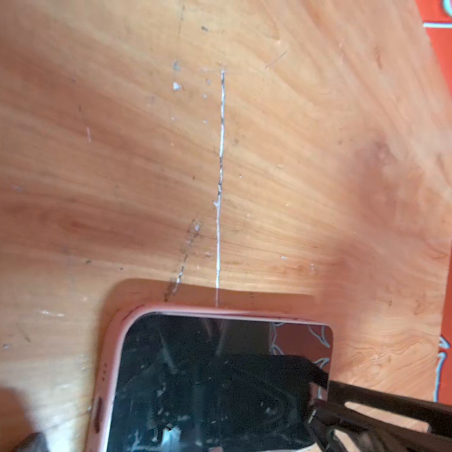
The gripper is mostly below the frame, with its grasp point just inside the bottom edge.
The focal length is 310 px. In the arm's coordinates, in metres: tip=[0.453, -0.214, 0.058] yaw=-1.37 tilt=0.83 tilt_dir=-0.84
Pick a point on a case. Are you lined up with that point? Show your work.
Case: at (104, 387)
Spot straight below the gripper: (141, 411)
Error right in the image ≈ -0.012 m
Error up in the image ≈ 0.011 m
Image right, in the arm's axes = (cos(yaw), sin(yaw)) = (cos(-1.37), sin(-1.37)) = (0.199, -0.980)
Image up, in the arm's axes = (-sin(yaw), cos(yaw)) = (0.980, 0.199)
Move = error right · image right + error up · image up = -0.012 · (0.199, -0.980) + 0.011 · (0.980, 0.199) = (0.008, 0.014) m
Goal = tip + move = (0.453, -0.214) + (0.008, 0.014) = (0.461, -0.200) m
Distance to move = √(0.008² + 0.014²) = 0.016 m
Lined up (within 0.02 m)? 0.016 < 0.02, so yes
